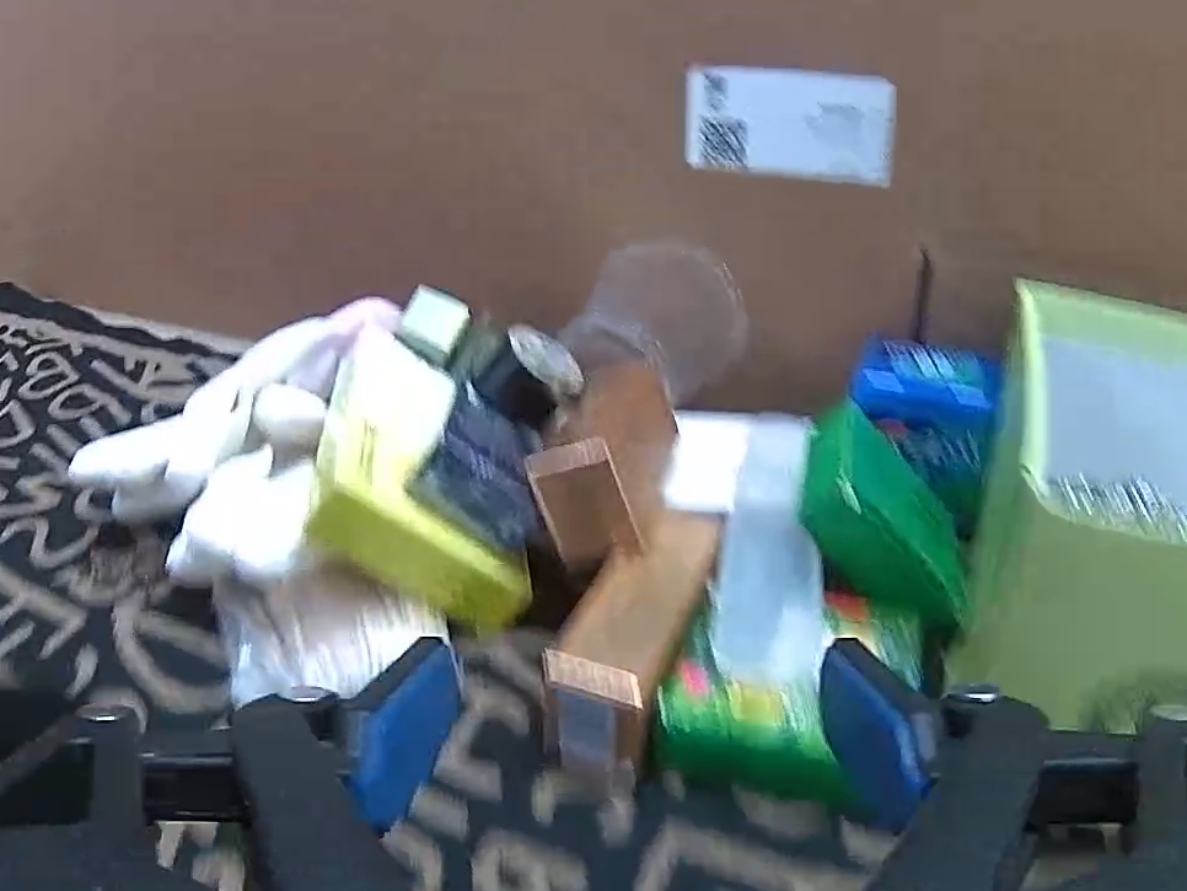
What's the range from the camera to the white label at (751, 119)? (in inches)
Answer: Roughly 13.5 inches
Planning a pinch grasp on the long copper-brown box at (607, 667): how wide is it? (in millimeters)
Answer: Roughly 28 millimeters
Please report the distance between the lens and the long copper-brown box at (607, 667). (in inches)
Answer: Roughly 8.3 inches
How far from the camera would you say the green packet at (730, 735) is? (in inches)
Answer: Roughly 8.2 inches
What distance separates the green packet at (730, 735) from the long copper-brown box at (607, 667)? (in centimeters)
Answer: Roughly 3.4 centimeters
